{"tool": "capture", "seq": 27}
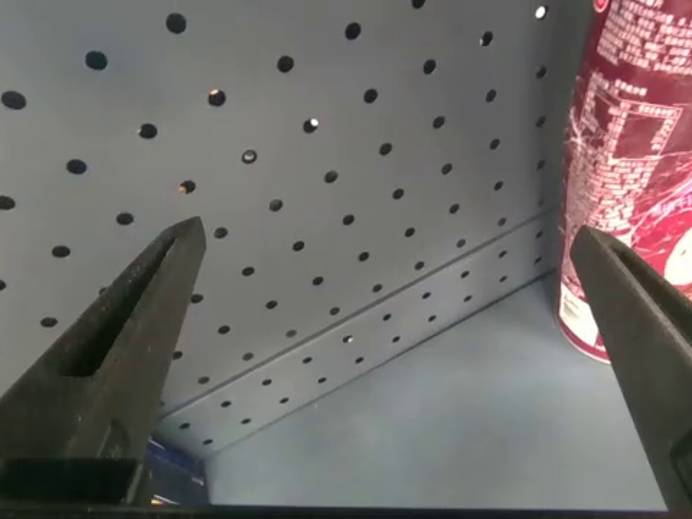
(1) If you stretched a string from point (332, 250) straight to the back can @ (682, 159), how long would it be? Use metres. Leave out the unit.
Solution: 0.136
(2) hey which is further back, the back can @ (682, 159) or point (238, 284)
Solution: point (238, 284)
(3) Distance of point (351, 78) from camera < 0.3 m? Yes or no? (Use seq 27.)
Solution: yes
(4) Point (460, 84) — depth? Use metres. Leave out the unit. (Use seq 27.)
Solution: 0.186
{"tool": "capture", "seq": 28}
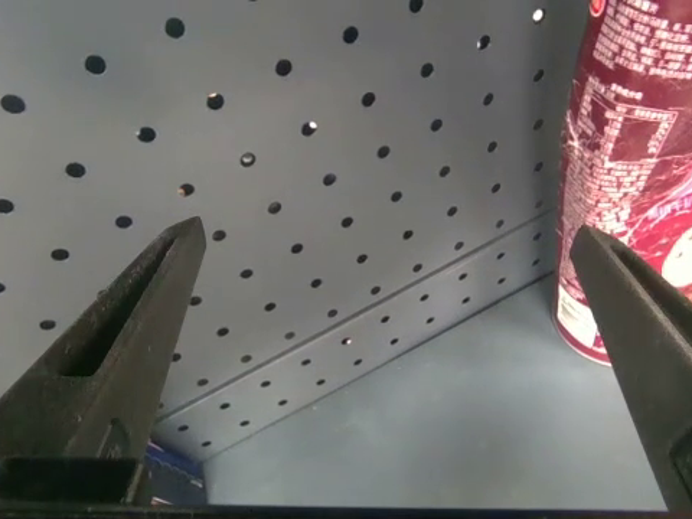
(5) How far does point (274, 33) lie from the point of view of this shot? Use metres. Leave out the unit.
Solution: 0.147
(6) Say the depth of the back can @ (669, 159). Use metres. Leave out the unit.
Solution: 0.152
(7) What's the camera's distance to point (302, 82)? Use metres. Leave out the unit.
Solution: 0.161
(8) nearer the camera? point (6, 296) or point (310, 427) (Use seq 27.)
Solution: point (6, 296)
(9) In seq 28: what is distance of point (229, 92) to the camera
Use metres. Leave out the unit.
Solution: 0.153
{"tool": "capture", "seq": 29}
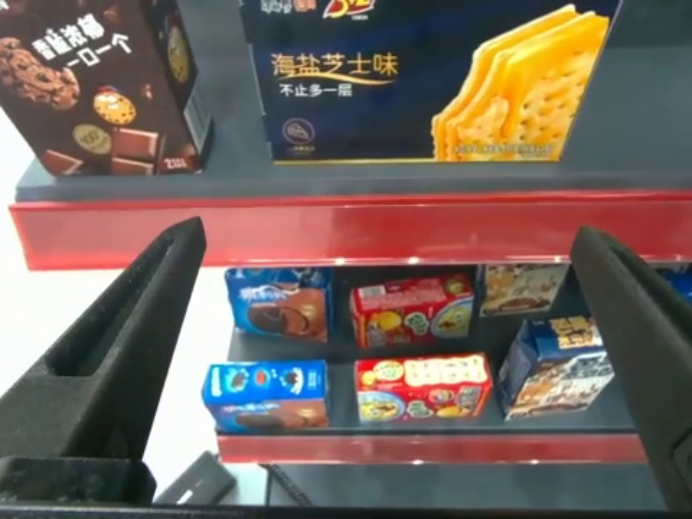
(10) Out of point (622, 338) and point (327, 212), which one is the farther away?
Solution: point (327, 212)
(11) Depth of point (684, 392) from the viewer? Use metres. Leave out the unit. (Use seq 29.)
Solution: 0.083
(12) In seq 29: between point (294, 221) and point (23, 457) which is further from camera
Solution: point (294, 221)
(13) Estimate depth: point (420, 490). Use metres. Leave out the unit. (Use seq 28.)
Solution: 0.240
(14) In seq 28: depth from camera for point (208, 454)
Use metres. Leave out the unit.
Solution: 0.279
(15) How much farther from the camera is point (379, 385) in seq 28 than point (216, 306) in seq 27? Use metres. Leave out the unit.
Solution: 0.072
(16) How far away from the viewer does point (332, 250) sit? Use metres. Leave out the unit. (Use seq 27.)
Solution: 0.216
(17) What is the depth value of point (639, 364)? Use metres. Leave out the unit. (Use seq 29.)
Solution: 0.096
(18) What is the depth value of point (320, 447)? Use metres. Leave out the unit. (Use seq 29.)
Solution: 0.518
